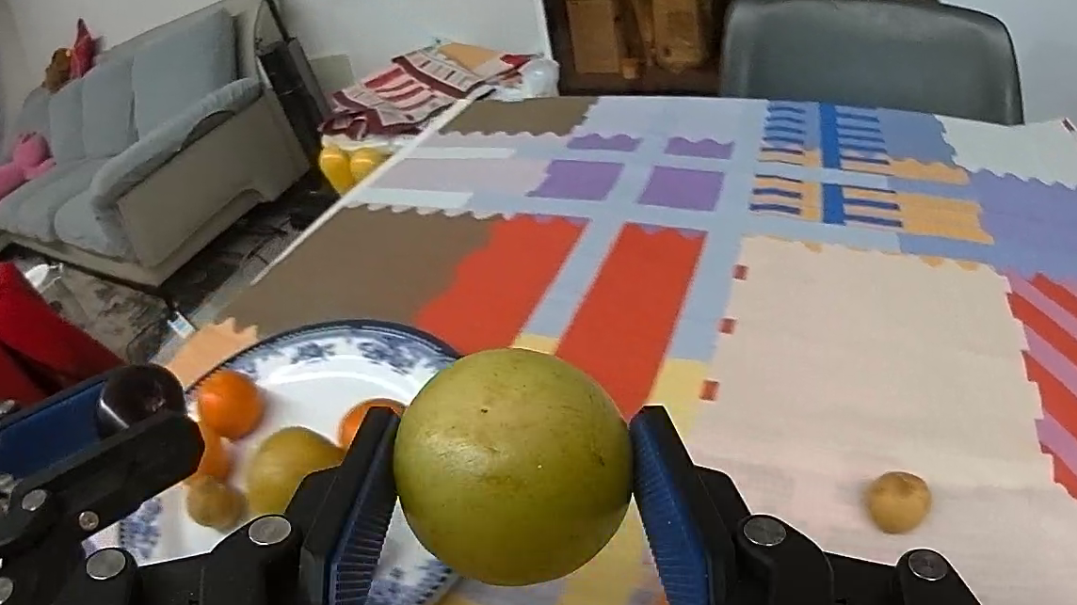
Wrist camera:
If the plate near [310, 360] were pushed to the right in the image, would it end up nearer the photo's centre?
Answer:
yes
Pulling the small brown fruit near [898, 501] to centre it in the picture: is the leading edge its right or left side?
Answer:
left
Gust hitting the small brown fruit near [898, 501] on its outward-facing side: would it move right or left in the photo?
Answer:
left
